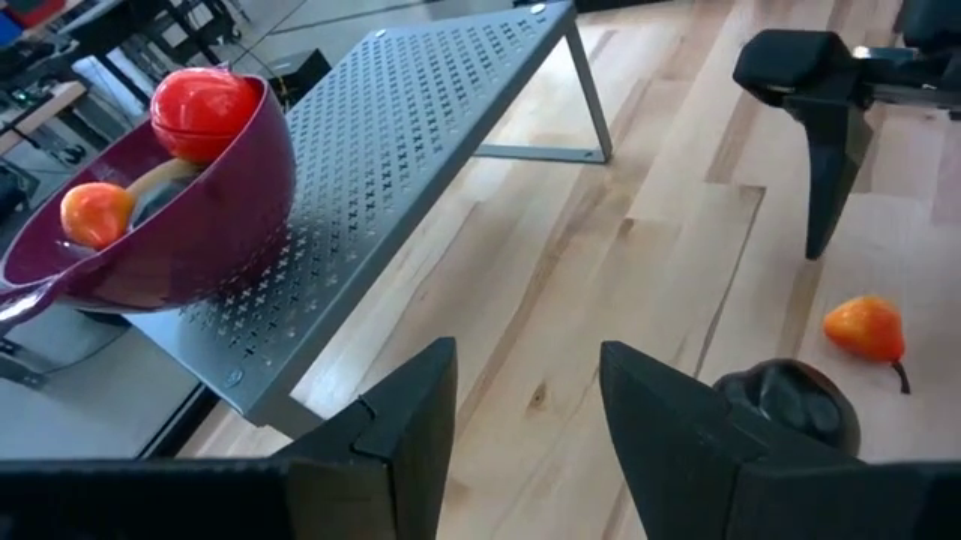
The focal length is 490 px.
[request] tcp to the red ball along the approach axis, how far
[mm]
[reply] About 161 mm, forward only.
[request] in gripper-cam coordinates, is the red ball an up move or a down move?
[reply] Up, as the camera sees it.
[request] Relative to where the hand is now, is the red ball left or right?
[reply] Left.
[request] The purple colander bowl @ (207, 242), left or right of the fingertips, and how much? [mm]
[reply] That's 130 mm to the left.
